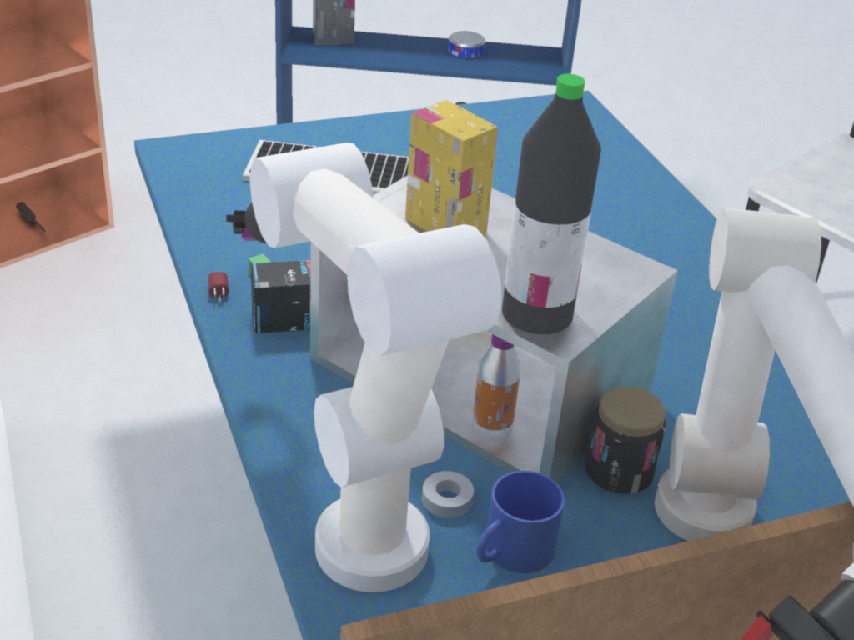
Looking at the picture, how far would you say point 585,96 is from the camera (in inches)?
97.63

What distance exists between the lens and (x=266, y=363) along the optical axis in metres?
1.728

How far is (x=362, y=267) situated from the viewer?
3.657 ft

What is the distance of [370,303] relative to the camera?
111.4 centimetres

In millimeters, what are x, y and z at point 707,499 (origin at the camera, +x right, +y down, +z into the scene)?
(341, 218, 1484)

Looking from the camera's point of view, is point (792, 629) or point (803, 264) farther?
point (803, 264)

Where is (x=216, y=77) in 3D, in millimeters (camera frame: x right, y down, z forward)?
(-666, -769, 3865)

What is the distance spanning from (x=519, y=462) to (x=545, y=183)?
406 millimetres

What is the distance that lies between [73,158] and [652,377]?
177.6cm

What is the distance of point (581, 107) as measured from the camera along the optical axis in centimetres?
132.3

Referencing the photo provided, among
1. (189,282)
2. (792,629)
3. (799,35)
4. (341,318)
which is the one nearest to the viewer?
(792,629)

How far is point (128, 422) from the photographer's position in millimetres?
2549

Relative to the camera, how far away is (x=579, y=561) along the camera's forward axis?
4.807 ft

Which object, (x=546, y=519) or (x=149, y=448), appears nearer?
(x=546, y=519)

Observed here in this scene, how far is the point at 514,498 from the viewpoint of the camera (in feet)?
4.868

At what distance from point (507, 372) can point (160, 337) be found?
4.681 ft

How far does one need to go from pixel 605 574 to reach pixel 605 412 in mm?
352
